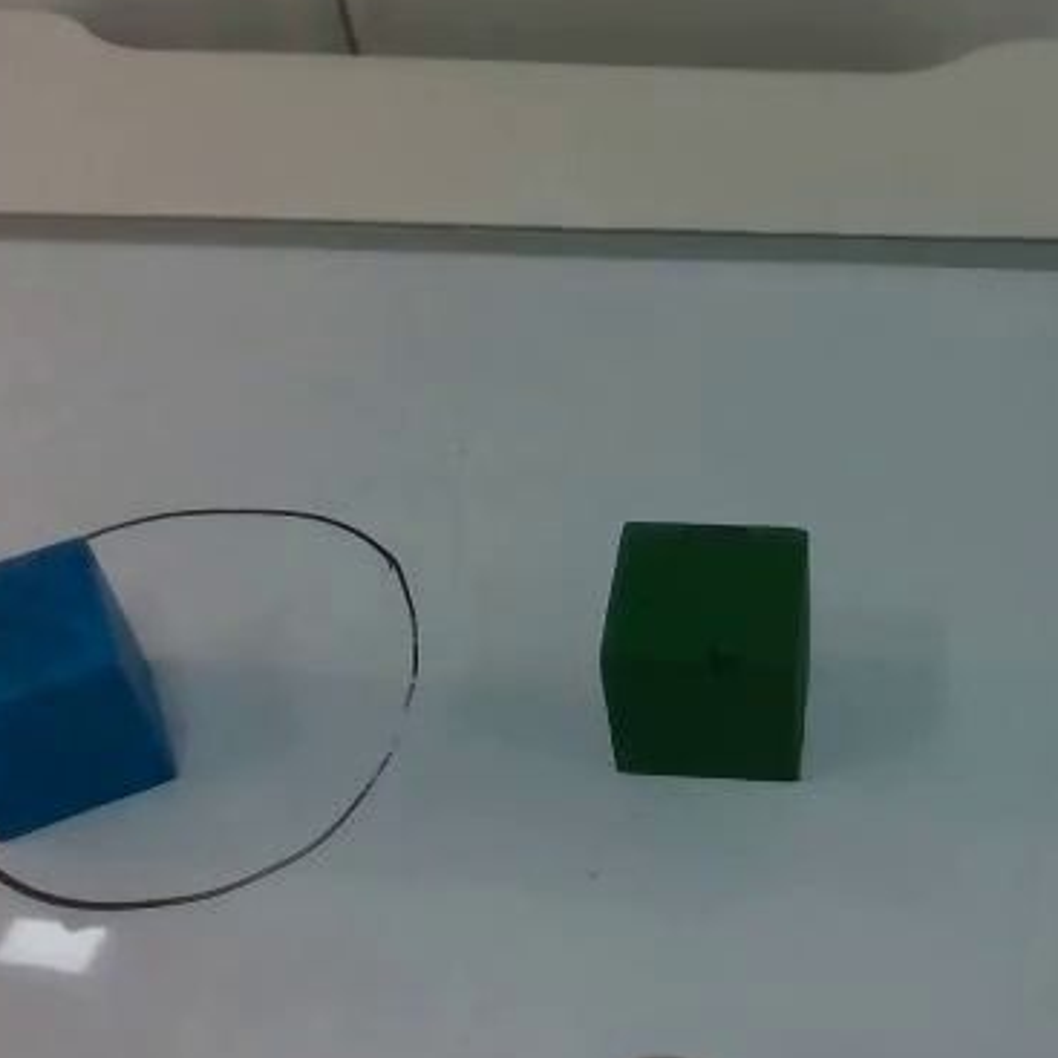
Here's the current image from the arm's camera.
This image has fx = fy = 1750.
Input: At what distance from the camera does the blue cube at (33, 687) appear? Answer in a sentence.
Output: The distance from the camera to the blue cube at (33, 687) is 428 mm.
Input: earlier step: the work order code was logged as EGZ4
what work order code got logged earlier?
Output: the work order code logged was EGZ4.
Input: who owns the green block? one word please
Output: unknown
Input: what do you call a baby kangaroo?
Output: a joey
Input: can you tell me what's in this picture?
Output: a blue block and a dark green block sit on a pale, shiny surface, with a thin dark curved line drawn around part of the blue one's area.
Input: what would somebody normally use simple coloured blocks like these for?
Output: they're usually used for stacking, sorting or building things.
